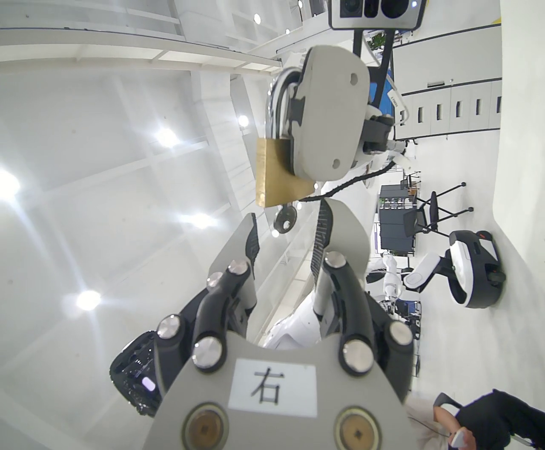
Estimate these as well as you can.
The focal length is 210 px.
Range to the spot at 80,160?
~128.0 inches.
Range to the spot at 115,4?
~122.7 inches.
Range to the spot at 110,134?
~139.4 inches.
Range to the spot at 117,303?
~157.8 inches.
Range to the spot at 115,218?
~149.7 inches.
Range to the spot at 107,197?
~144.1 inches.
